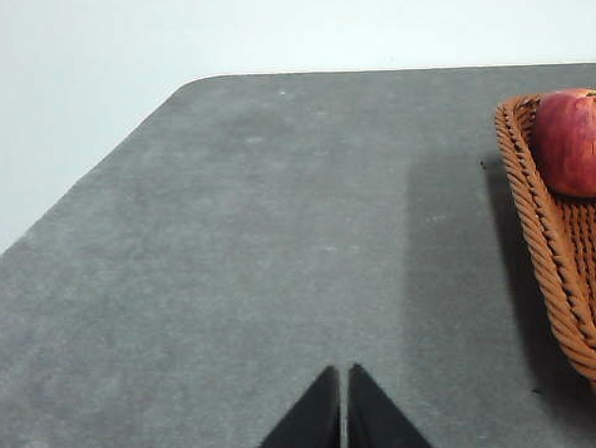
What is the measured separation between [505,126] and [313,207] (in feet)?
0.48

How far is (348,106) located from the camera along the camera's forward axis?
0.62m

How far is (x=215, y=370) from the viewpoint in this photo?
28.8cm

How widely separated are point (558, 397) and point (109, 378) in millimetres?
216

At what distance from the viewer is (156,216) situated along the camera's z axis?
435 millimetres

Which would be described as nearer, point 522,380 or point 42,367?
point 522,380

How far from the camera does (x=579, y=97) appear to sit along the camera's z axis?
35.2 centimetres

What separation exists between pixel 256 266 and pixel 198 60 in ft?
1.48

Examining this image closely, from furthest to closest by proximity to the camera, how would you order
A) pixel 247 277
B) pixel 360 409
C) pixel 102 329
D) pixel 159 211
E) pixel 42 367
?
1. pixel 159 211
2. pixel 247 277
3. pixel 102 329
4. pixel 42 367
5. pixel 360 409

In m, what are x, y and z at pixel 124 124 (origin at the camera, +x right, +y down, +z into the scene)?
(-0.232, -0.133, 0.799)

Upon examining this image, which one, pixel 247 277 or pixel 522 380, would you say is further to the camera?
pixel 247 277

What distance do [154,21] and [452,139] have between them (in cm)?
41.7

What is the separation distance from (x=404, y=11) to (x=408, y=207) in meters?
0.36

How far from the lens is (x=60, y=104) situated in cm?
80.0

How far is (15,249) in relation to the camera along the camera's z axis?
414 mm

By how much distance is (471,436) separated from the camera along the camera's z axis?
0.777 feet

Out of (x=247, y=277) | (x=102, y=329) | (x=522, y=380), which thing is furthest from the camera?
(x=247, y=277)

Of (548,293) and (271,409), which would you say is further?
(271,409)

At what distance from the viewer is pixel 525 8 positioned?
65.0 centimetres

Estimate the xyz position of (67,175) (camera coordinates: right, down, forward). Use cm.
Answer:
(-32.7, -6.9, 85.0)

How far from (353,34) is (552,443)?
56.6 centimetres

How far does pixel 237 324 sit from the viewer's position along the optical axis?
1.040 ft

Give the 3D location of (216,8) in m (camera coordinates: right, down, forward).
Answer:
(-0.096, -0.258, 0.706)
